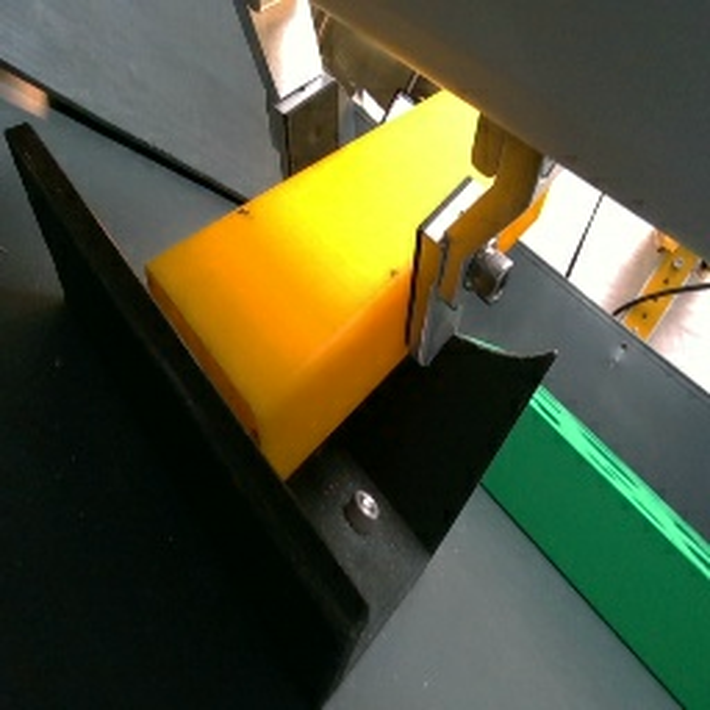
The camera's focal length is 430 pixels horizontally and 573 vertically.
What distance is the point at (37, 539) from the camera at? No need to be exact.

About 0.08 metres

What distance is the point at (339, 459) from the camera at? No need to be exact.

About 0.16 metres

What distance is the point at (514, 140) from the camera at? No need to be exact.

About 0.08 metres

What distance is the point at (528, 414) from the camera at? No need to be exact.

About 0.26 metres

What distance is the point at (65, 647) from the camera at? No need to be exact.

About 0.07 metres

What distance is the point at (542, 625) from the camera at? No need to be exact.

About 0.19 metres

